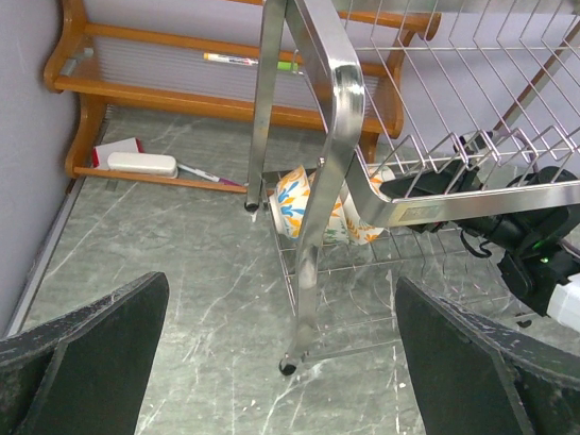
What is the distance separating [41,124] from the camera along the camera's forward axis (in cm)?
57.3

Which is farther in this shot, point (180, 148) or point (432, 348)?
point (180, 148)

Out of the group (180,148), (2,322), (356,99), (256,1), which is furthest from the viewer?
(180,148)

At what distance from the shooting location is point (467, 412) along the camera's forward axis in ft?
0.32

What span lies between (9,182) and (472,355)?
1.911ft

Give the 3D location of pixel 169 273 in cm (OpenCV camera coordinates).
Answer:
(-17.6, 8.2, 60.2)

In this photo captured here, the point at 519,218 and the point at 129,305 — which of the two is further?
the point at 519,218

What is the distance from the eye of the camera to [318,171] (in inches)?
11.74

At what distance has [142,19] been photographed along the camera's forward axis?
0.63 metres

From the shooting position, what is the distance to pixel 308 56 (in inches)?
13.62

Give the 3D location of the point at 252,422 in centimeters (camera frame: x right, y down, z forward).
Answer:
(-4.7, 25.8, 51.1)

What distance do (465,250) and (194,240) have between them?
451mm

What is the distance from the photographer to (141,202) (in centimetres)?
65.9

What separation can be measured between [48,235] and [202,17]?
404mm

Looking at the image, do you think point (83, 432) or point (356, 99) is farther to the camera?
point (356, 99)

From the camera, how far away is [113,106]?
757 mm

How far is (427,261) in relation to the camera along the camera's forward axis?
68.3 cm

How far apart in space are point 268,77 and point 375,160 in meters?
0.34

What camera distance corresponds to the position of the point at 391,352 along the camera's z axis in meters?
0.59

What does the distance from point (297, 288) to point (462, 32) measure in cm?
46.7

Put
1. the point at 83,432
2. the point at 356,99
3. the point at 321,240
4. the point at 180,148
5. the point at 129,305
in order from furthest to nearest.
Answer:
the point at 180,148 > the point at 321,240 > the point at 356,99 > the point at 129,305 > the point at 83,432

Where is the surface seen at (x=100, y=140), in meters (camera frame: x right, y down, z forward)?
(-0.327, -0.131, 0.712)

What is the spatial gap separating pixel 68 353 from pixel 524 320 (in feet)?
2.36
